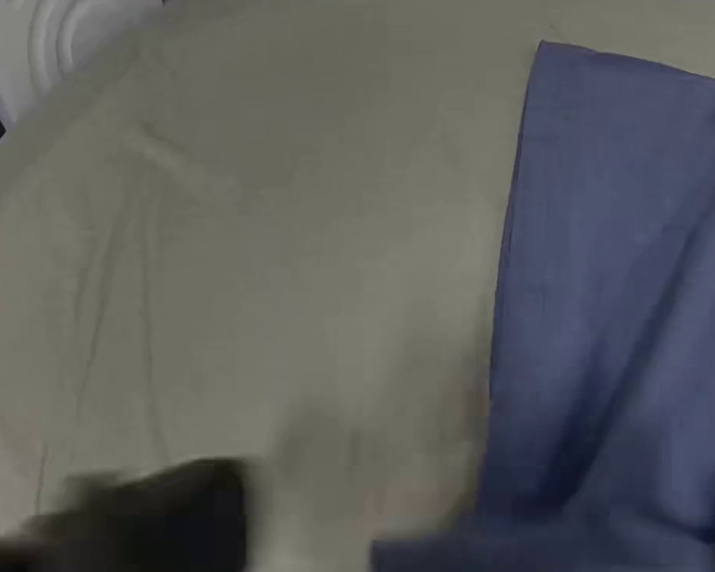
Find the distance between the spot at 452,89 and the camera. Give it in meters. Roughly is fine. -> 0.34
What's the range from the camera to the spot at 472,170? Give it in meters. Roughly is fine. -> 0.27
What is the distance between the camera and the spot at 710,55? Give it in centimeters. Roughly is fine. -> 35
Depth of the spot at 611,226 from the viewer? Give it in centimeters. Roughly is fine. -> 22
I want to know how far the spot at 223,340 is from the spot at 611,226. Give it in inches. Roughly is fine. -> 9
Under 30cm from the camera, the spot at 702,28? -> no
